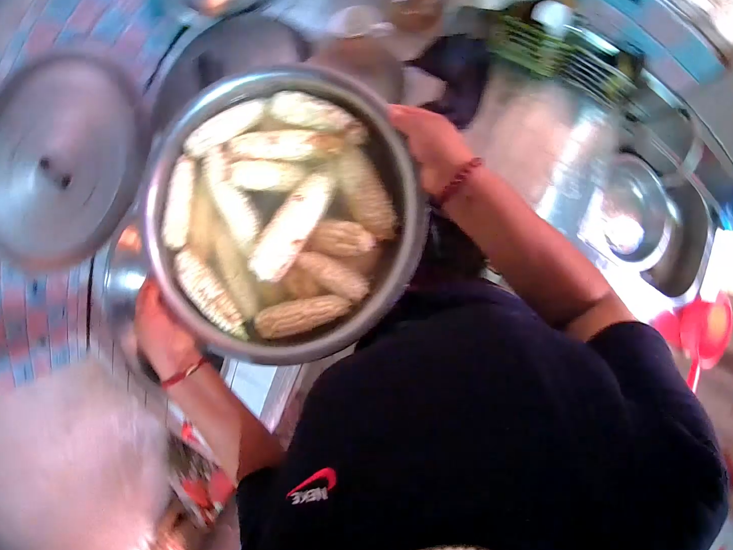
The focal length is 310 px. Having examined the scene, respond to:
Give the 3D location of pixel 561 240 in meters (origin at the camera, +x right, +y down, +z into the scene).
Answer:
(0.197, -0.035, 0.271)

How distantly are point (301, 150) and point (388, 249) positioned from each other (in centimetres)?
16.7

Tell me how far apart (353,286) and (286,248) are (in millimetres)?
93

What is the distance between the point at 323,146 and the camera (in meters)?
0.36

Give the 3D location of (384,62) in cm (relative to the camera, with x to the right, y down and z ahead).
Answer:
(2.9, -41.9, 51.0)

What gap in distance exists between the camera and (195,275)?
0.37 metres

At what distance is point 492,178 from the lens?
27.0cm

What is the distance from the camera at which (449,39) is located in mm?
525

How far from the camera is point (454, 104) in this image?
1.757 feet

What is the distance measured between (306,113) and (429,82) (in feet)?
1.07

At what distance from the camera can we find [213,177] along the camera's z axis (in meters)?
0.36

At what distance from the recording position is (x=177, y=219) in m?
0.36

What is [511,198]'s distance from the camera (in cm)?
27.0

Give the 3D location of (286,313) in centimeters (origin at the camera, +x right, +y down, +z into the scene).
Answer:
(-9.9, 4.7, 37.3)

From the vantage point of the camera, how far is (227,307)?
1.217 feet

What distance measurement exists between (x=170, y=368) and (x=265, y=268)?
17.3 cm
